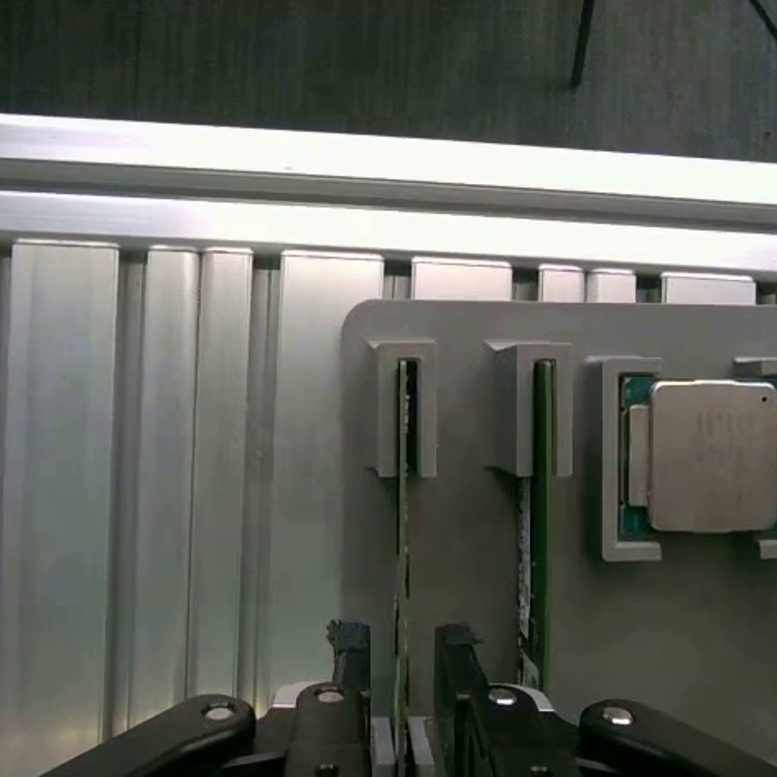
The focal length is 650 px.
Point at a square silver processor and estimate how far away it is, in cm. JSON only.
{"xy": [713, 428], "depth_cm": 18.2}
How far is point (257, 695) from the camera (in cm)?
19.5
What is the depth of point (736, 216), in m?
0.21
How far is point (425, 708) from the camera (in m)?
0.19
